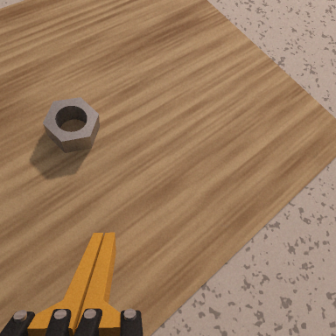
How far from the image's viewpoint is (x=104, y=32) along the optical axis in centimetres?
24.3

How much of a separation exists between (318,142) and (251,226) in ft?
0.326

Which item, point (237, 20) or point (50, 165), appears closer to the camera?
point (50, 165)

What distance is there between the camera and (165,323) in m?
0.163

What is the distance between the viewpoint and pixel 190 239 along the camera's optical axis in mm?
185

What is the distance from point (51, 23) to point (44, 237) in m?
0.182

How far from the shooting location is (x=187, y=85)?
0.236m

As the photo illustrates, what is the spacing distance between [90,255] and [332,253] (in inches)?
6.53

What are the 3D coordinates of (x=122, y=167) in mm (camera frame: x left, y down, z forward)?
(32, 0, 196)

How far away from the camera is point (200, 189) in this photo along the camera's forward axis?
0.200 m

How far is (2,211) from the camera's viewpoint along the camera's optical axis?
169 millimetres

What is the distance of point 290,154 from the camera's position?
0.227 metres

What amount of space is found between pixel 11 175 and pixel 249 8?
0.278 meters

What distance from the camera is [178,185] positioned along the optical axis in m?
0.198

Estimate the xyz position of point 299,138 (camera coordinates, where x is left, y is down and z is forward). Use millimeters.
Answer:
(-108, -24, 235)

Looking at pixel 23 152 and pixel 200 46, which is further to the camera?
pixel 200 46

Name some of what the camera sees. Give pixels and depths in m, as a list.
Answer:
- nut [67,114]: 0.196 m

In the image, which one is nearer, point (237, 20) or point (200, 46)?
point (200, 46)
